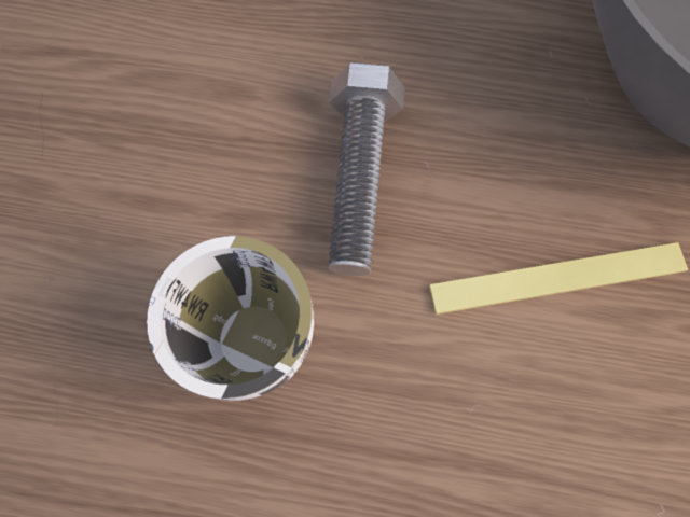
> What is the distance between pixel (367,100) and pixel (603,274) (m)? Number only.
0.136
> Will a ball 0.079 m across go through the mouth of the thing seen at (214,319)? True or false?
false
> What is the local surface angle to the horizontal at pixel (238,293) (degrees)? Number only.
71
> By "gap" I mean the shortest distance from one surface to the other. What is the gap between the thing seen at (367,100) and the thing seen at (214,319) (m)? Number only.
0.019
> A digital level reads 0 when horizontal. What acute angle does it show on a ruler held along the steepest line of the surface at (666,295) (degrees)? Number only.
0
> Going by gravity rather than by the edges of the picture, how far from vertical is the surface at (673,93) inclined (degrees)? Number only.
25
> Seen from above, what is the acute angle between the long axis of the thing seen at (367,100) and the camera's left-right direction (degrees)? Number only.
84
